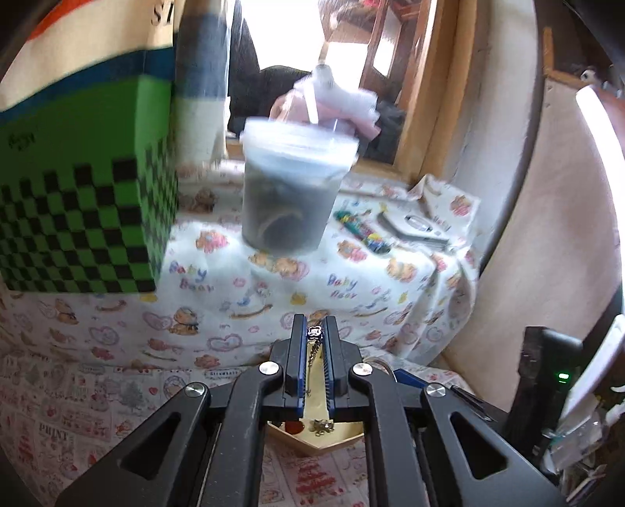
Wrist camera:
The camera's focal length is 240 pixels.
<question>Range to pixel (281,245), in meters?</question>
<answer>0.200m</answer>
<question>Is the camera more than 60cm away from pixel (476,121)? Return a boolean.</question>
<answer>false</answer>
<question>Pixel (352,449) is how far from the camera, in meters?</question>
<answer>0.187m</answer>
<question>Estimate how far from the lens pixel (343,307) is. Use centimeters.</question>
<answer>23.8cm</answer>
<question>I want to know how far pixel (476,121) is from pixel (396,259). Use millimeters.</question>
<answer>292mm</answer>
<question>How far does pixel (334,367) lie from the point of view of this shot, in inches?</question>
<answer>3.2in</answer>
